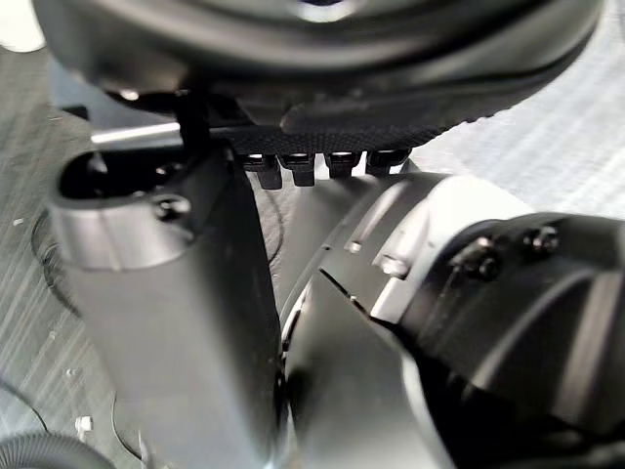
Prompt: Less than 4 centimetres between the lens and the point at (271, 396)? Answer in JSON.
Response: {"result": false}

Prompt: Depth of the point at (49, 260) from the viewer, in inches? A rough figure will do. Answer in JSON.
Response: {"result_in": 27}

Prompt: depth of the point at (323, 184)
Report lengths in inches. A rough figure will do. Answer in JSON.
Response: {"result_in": 6}

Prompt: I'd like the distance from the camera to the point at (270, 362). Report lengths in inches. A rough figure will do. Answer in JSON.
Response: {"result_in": 3}

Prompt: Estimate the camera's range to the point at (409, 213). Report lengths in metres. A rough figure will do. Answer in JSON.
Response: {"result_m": 0.08}

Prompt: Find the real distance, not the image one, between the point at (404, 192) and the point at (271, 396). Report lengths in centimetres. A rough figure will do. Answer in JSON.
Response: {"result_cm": 6}

